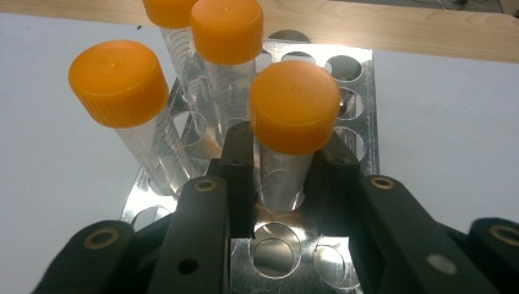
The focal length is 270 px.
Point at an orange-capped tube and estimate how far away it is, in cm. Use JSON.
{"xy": [115, 76], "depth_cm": 6.3}
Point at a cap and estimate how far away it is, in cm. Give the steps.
Location: (225, 20)
Edges: (194, 32), (262, 32)
Size in the image = 262 - 194 = 68 px
Real size ≈ 2.0 cm
Depth = focal length · real size / size in the image = 270 · 2.0 / 68 = 7.9 cm
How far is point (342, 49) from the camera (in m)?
0.146
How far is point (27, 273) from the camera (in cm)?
16.4
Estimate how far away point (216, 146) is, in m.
0.110
